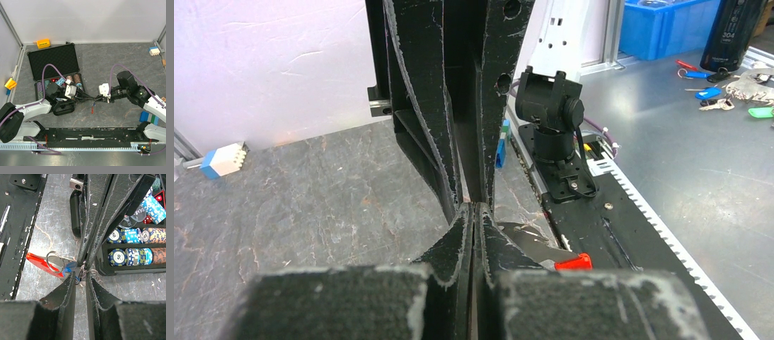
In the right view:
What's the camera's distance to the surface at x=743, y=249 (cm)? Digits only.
34.2
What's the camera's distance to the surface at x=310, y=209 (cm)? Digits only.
51.0
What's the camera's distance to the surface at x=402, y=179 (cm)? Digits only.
53.2
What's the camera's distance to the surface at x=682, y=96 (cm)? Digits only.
58.3
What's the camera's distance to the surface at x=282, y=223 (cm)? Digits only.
49.5
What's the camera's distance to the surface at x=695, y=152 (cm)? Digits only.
46.6
